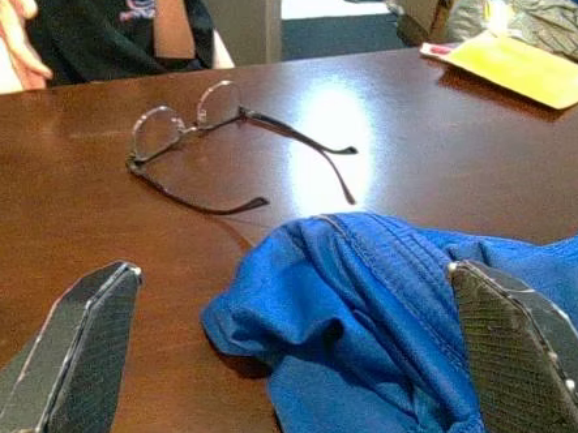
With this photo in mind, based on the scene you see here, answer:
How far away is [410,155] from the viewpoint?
468mm

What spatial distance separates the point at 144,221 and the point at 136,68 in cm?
59.4

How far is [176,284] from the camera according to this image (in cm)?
34.8

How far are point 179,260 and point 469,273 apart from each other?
0.284m

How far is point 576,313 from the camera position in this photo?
203 millimetres

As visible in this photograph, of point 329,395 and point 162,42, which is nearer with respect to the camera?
point 329,395

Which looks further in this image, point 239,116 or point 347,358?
point 239,116

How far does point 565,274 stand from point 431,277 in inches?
2.56

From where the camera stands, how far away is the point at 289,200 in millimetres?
420

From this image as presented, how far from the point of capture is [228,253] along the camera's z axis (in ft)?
1.217

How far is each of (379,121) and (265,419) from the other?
0.325 metres

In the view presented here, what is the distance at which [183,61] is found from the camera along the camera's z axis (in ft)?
3.130

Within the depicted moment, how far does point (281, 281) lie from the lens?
29.9cm

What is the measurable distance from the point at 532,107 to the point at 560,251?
13.96 inches

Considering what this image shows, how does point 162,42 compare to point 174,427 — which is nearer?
point 174,427

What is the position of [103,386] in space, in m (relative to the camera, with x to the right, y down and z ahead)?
(-0.030, 0.027, 0.084)

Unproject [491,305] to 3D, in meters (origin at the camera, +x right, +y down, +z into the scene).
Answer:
(0.035, 0.016, 0.097)

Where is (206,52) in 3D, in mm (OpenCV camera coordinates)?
(-164, -322, 1045)

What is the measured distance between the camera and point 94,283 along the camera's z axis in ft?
0.300

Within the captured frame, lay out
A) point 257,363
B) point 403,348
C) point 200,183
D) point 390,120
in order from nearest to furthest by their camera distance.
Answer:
point 403,348 < point 257,363 < point 200,183 < point 390,120

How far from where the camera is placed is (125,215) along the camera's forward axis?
0.405 meters

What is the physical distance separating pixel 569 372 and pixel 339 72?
0.558 m

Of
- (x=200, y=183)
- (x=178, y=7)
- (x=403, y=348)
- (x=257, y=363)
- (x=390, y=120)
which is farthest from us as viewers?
(x=178, y=7)
